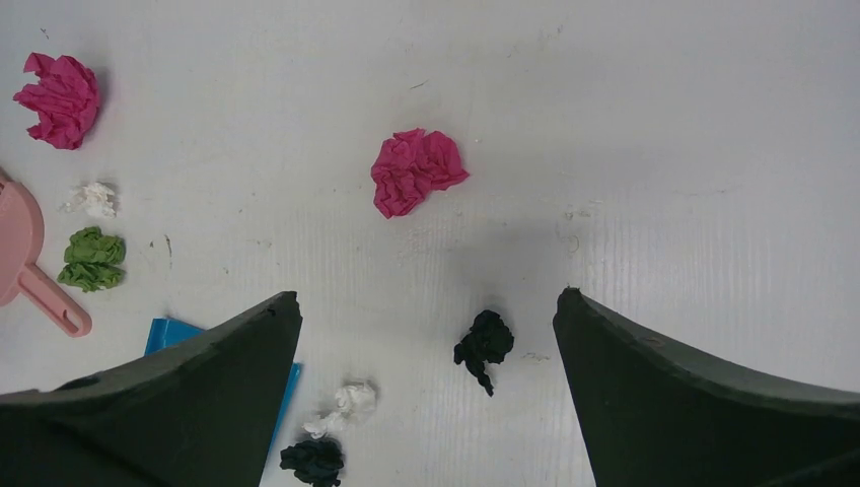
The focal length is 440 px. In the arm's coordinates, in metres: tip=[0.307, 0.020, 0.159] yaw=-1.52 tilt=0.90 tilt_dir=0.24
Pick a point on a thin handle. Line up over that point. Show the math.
Thin handle: pixel (37, 284)
Spot straight below the gripper: (479, 272)
Error right in the picture ~ -0.381 m
Error up in the picture ~ -0.015 m
Picture right, in the arm's axes = (cos(yaw), sin(yaw)) = (cos(-1.52), sin(-1.52)) = (0.051, -0.999)
Picture up, in the arm's axes = (-sin(yaw), cos(yaw)) = (0.999, 0.051)
Move = error right * picture right + error up * picture up = -0.381 * (0.051, -0.999) + (-0.015) * (0.999, 0.051) = (-0.034, 0.380) m
Target = tip + move = (0.307, 0.020) + (-0.034, 0.380) = (0.273, 0.400) m
Length of the move = sqrt((-0.034)**2 + 0.380**2) = 0.382 m
Already lined up (within 0.02 m)? 0.382 >= 0.02, so no
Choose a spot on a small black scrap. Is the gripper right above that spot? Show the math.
Small black scrap: pixel (485, 345)
Spot straight below the gripper: (479, 272)
Error right in the picture ~ 0.005 m
Error up in the picture ~ -0.044 m
Picture right, in the arm's axes = (cos(yaw), sin(yaw)) = (cos(-1.52), sin(-1.52)) = (0.051, -0.999)
Picture up, in the arm's axes = (-sin(yaw), cos(yaw)) = (0.999, 0.051)
Move = error right * picture right + error up * picture up = 0.005 * (0.051, -0.999) + (-0.044) * (0.999, 0.051) = (-0.044, -0.007) m
Target = tip + move = (0.307, 0.020) + (-0.044, -0.007) = (0.263, 0.013) m
Length of the move = sqrt((-0.044)**2 + (-0.007)**2) = 0.045 m
Lined up (within 0.02 m)? 0.045 >= 0.02, so no
